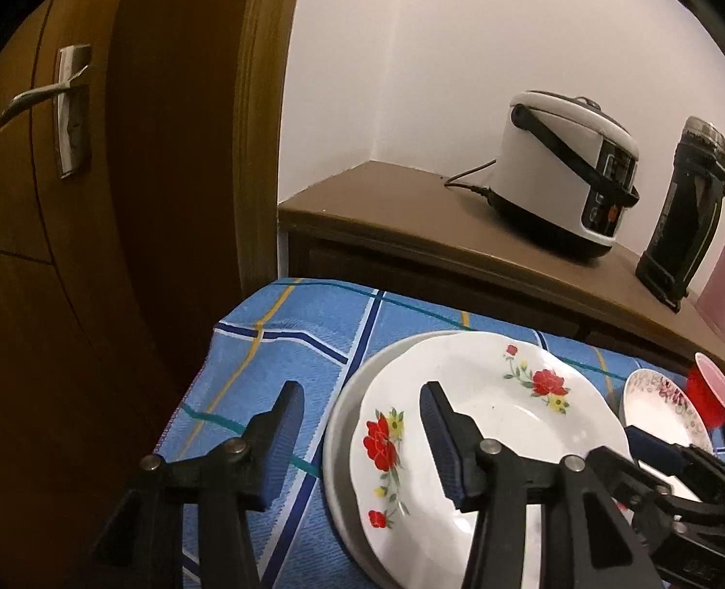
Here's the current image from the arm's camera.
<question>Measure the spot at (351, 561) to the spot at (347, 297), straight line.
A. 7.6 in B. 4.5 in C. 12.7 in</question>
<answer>A.</answer>
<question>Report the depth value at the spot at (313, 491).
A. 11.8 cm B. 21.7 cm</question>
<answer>A.</answer>
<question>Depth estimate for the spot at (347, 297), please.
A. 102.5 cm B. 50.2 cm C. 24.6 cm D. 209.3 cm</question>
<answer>C.</answer>
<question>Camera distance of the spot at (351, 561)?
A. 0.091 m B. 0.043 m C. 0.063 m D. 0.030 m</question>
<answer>A.</answer>
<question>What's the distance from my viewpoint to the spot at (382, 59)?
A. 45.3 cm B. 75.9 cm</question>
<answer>A.</answer>
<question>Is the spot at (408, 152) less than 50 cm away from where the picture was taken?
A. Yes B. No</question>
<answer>B.</answer>
